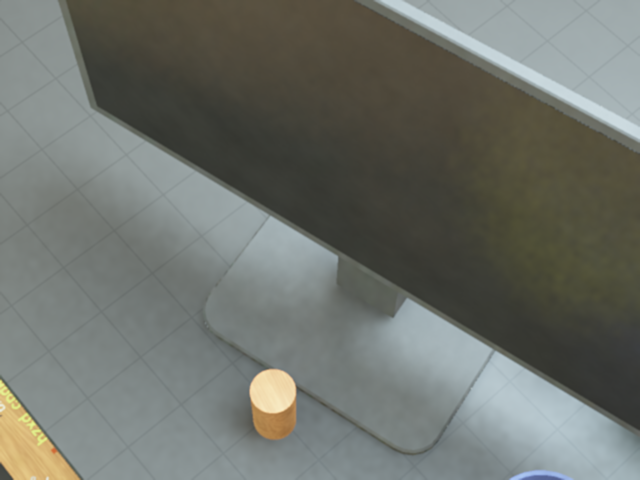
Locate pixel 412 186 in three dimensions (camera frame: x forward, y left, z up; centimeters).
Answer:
(72.4, -5.8, 3.3)

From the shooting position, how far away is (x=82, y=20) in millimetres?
813

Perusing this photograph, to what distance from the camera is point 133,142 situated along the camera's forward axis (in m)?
1.023

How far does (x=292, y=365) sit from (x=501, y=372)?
0.168 metres

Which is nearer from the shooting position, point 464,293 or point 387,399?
point 464,293

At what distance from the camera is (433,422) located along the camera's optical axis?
0.905 meters

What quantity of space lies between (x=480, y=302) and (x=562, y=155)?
216 mm

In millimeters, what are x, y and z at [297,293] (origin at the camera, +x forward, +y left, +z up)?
(951, 18, -44)

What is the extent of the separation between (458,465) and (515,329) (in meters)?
0.154

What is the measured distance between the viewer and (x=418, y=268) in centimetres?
81.4

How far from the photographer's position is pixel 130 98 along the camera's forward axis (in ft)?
2.863

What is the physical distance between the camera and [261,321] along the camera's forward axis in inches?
37.02

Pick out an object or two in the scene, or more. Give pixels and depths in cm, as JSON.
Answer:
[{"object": "monitor", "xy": [392, 194], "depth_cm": 74.8}]

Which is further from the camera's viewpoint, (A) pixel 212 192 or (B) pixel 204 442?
(A) pixel 212 192

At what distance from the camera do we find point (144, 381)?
92.7cm

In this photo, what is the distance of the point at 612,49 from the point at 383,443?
43.5 cm

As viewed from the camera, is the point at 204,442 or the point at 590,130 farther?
the point at 204,442

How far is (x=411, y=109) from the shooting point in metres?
0.652
